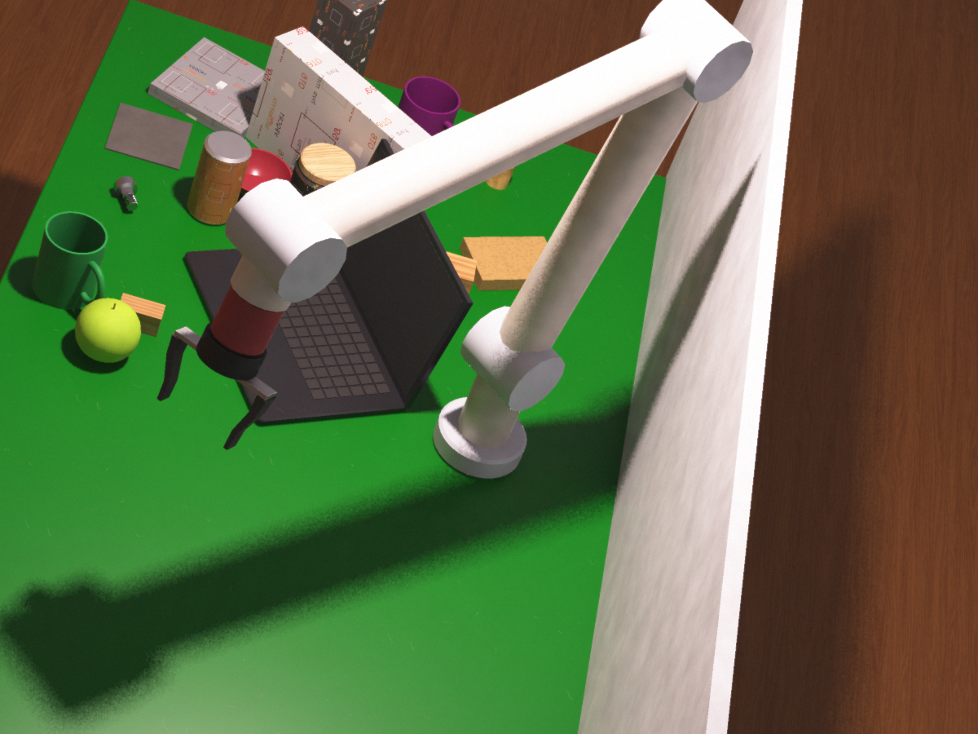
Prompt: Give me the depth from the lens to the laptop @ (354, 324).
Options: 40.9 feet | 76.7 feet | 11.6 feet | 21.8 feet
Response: 11.6 feet

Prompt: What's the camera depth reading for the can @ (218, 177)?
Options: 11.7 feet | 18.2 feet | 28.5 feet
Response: 11.7 feet

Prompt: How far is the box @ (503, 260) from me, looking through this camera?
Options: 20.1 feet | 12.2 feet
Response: 12.2 feet

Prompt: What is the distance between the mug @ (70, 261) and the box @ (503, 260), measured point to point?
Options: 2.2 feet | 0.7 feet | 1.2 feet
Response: 2.2 feet

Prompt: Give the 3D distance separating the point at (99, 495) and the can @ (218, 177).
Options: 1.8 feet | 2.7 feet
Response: 1.8 feet

